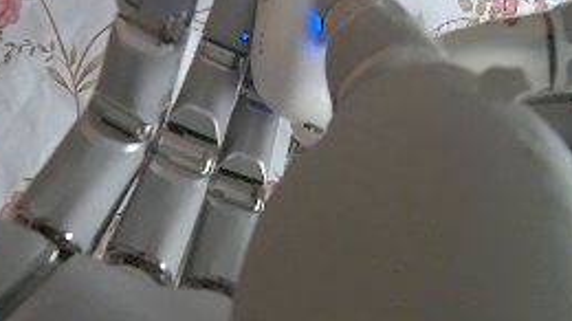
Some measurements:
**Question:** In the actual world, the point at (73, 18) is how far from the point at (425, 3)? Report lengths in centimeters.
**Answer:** 41.8 cm

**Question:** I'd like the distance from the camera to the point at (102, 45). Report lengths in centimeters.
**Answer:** 48.8 cm

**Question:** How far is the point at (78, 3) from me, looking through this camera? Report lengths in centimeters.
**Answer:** 48.0 cm

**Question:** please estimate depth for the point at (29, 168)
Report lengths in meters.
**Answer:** 0.467 m

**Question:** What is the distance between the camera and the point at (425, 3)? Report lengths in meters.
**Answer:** 0.631 m

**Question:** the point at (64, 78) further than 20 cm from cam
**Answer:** yep

